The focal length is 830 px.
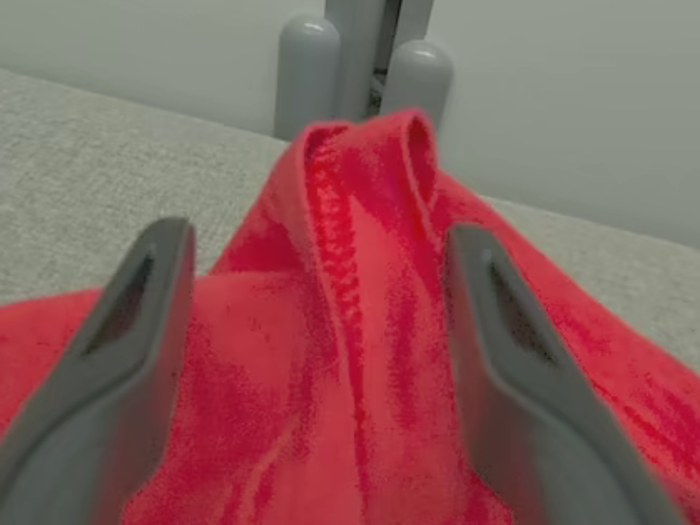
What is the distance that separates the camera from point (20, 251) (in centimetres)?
20.9

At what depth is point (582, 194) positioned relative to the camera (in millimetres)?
537

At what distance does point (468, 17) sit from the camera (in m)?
0.47

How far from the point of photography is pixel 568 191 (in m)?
0.54

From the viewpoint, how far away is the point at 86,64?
0.55 m

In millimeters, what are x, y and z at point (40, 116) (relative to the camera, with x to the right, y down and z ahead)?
(-98, -47, 254)

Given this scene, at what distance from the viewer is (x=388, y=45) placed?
0.49m

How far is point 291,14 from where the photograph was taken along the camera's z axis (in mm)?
492

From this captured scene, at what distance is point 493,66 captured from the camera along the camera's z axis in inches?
19.08

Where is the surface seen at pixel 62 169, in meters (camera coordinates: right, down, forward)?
(-0.084, -0.027, 0.234)

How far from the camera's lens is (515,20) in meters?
0.46
